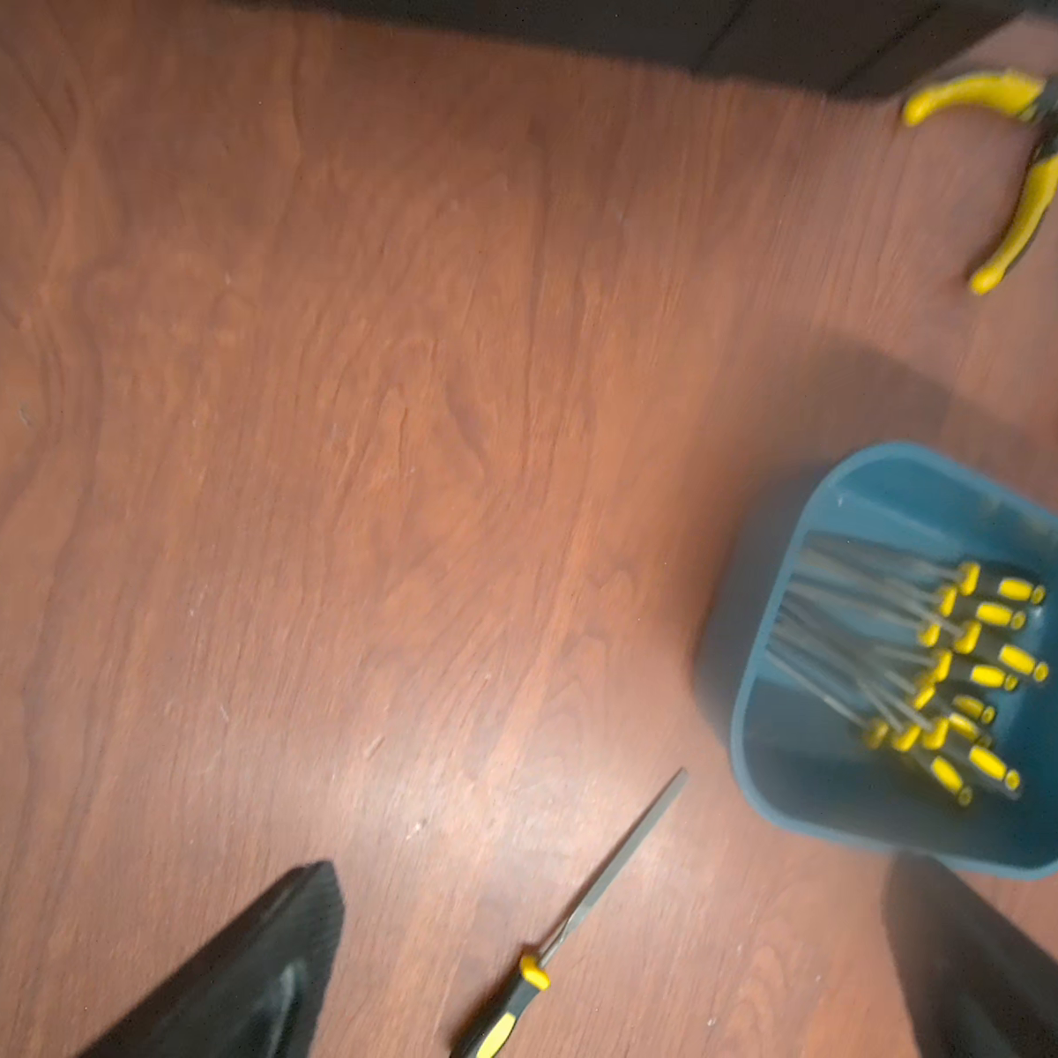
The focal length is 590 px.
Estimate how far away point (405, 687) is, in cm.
26.8
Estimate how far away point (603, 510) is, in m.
0.284
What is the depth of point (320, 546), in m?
0.250
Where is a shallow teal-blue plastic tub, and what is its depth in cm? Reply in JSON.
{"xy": [904, 497], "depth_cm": 31.7}
